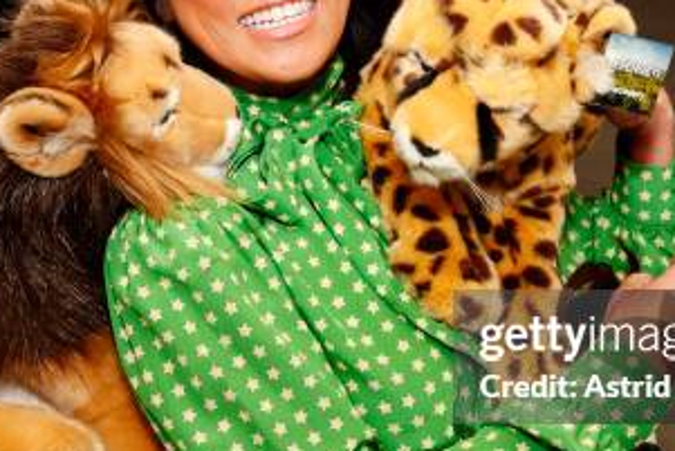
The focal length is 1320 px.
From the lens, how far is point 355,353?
113cm

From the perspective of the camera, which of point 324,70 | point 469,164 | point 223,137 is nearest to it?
point 469,164

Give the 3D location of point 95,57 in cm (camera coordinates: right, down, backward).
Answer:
(-19, -14, -106)

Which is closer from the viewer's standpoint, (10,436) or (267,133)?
(10,436)

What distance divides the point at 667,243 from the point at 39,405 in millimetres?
632

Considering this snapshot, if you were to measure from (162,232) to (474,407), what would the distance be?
1.03 ft

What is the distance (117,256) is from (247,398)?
0.16 m

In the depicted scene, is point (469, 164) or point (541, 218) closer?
point (469, 164)

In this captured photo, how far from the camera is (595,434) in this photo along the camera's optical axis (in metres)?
1.13

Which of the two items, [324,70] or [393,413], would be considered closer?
[393,413]

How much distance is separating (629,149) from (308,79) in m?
0.33

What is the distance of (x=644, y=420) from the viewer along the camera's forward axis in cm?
119

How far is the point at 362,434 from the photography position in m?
1.09

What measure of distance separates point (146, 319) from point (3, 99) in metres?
0.21

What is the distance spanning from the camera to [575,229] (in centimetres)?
137

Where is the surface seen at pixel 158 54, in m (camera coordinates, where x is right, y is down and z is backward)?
(-0.15, -0.14, -1.08)

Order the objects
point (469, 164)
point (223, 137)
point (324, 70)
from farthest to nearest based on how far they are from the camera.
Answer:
point (324, 70), point (223, 137), point (469, 164)

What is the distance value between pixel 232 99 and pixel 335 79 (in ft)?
0.77

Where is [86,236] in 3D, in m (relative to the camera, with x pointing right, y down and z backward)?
(-0.21, 0.01, -1.09)

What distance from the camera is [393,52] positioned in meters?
1.02

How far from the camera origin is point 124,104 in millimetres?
1036

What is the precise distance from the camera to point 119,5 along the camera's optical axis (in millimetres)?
1151

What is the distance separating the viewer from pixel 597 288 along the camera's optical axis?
1.23 meters
